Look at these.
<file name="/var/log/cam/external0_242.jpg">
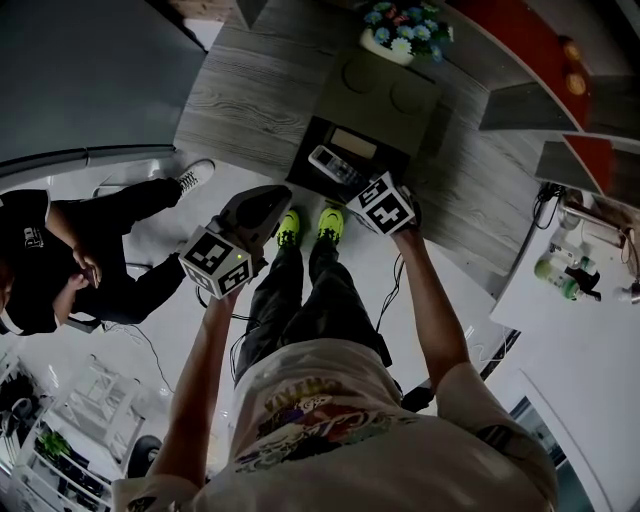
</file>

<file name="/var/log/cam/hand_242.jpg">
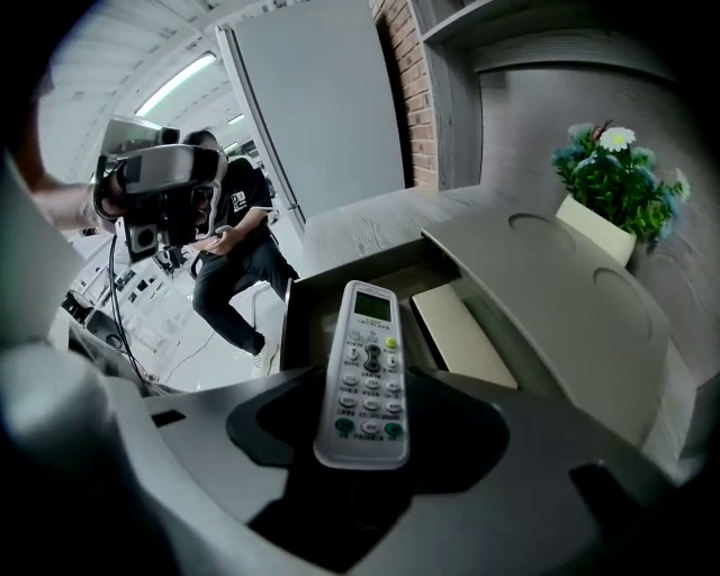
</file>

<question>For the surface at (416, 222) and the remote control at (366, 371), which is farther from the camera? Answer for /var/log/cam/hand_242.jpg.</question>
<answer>Looks like the surface at (416, 222).</answer>
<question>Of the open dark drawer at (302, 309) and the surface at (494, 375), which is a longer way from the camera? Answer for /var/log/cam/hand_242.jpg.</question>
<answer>The open dark drawer at (302, 309) is the more distant one.</answer>
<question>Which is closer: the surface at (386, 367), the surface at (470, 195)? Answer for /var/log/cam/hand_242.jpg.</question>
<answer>Should be the surface at (386, 367).</answer>
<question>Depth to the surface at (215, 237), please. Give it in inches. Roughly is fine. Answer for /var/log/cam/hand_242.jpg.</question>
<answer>The depth is 24 inches.</answer>
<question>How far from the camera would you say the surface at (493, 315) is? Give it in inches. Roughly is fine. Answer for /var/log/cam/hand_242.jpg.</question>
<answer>5 inches or so.</answer>
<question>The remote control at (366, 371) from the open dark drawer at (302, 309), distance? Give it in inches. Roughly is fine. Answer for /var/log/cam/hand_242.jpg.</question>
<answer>~5 inches</answer>
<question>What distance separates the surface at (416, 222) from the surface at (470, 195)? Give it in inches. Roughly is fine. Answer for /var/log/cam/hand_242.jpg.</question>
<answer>I'd say 7 inches.</answer>
